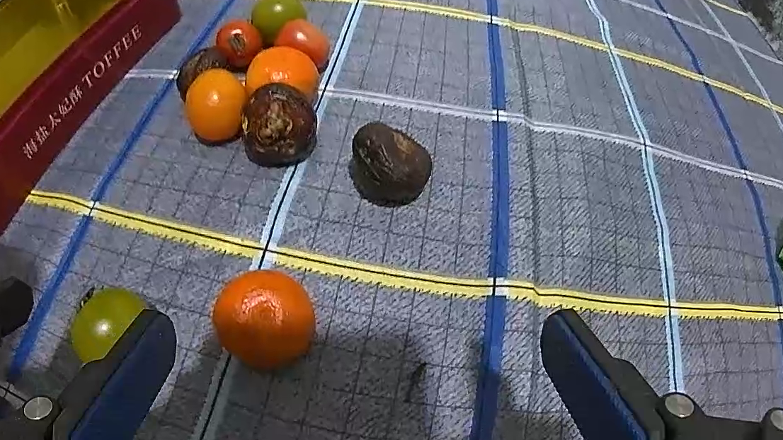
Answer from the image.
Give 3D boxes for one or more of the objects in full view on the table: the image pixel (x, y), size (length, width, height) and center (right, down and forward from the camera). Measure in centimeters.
dark brown dried fruit: [388, 167]; [3.8, 2.7, 3.1]; [-0.2, -2.3, 20.1] cm
dark brown dried fruit: [279, 124]; [3.5, 2.5, 3.5]; [-5.5, -4.5, 20.7] cm

